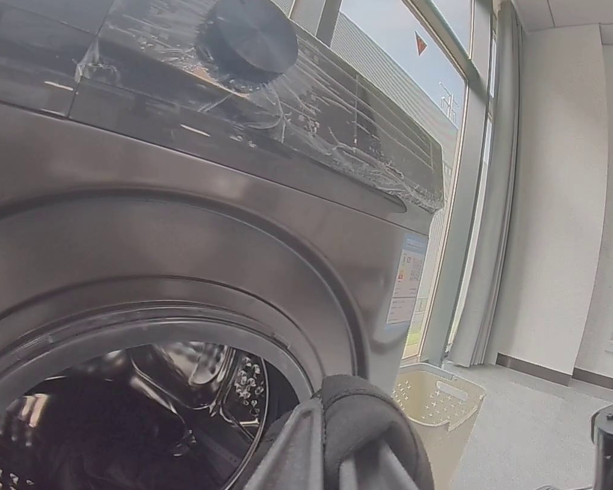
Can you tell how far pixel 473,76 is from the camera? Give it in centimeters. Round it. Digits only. 185
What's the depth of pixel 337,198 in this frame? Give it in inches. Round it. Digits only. 10
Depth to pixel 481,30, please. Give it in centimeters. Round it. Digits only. 183
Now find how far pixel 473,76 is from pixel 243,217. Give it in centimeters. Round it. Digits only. 235
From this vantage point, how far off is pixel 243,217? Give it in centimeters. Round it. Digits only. 20
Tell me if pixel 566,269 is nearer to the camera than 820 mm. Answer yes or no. no
